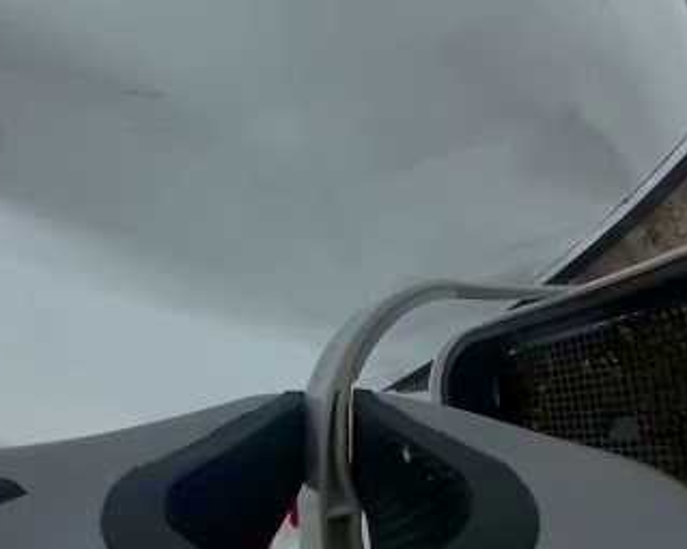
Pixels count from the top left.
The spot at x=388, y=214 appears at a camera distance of 0.32 m.
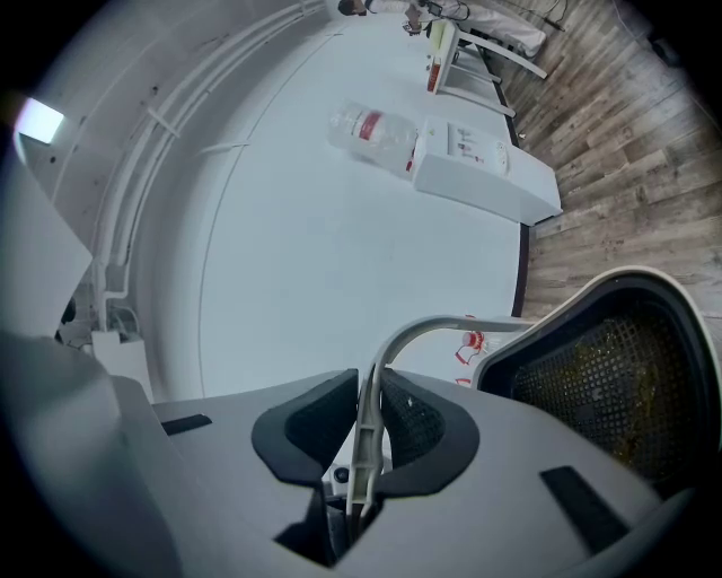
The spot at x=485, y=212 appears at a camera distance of 0.81 m.
